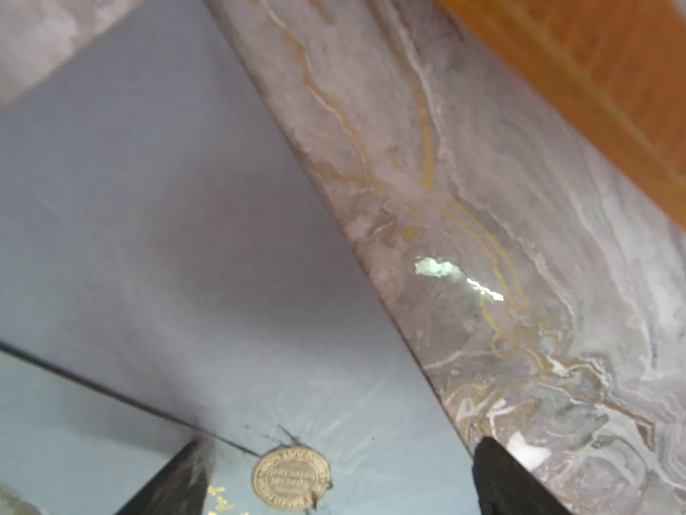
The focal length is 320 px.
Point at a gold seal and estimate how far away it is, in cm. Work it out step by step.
Pixel: (291, 479)
Edges: (252, 477), (330, 477)
Span in the image = 330 - 252 = 78 px
Actual span ~ 2.6 cm
Depth = focal length * actual span / span in the image = 320 * 2.6 / 78 = 10.7 cm
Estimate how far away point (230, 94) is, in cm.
6.7
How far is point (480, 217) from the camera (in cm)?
8.4
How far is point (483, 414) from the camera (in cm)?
10.8
